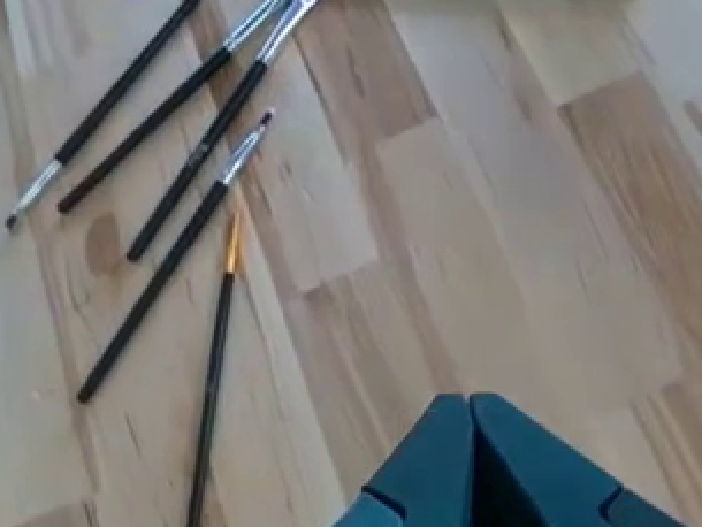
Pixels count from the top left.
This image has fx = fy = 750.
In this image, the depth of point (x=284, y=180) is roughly 32 centimeters.
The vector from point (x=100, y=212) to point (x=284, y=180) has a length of 8 centimeters.
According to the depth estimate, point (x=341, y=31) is 34 centimeters from the camera.
